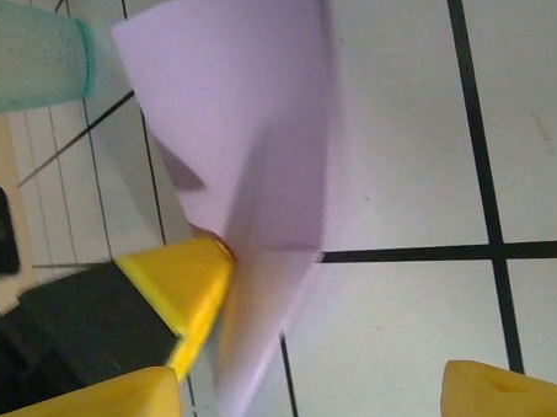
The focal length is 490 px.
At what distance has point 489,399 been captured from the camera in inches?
2.82

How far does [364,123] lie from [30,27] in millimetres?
252

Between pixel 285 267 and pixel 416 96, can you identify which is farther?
pixel 285 267

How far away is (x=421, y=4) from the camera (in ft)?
0.413

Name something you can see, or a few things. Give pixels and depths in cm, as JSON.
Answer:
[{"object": "paper", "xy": [248, 132], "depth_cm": 19.6}]

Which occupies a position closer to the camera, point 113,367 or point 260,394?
point 113,367

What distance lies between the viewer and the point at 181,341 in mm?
165

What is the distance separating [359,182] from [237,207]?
7.3 cm

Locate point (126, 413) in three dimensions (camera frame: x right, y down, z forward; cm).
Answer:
(-2.3, 3.0, 7.2)

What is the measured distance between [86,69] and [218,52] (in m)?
0.163

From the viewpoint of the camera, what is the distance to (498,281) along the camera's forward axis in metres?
0.119

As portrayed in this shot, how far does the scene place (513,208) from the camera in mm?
114

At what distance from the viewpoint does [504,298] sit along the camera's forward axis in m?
0.118

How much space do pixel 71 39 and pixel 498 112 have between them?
0.291 meters

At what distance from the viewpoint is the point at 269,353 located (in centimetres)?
20.8

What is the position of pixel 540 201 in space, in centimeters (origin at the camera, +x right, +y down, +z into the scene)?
(6.0, -0.2, 10.8)

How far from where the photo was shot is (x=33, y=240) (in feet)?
1.891
